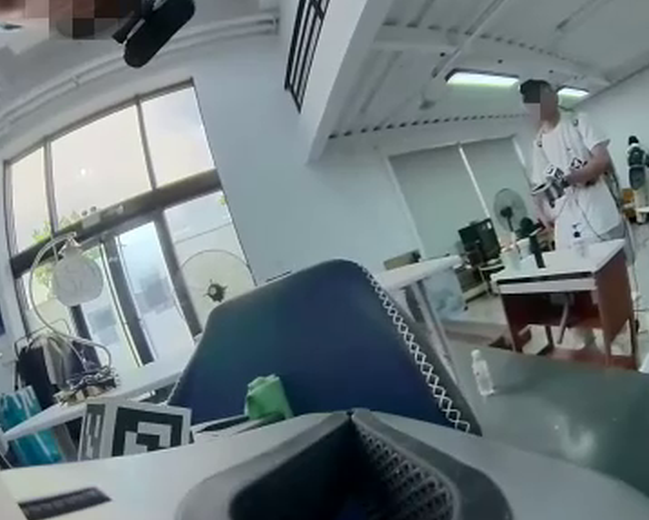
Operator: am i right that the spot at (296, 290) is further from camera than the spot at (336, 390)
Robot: Yes
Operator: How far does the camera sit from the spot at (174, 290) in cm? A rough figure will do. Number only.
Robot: 334
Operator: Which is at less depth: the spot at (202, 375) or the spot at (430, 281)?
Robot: spot at (202, 375)
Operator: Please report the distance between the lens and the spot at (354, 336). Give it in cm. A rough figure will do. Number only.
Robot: 27
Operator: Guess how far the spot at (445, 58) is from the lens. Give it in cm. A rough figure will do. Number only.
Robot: 245
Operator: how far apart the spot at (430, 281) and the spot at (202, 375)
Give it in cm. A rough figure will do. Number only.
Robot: 308
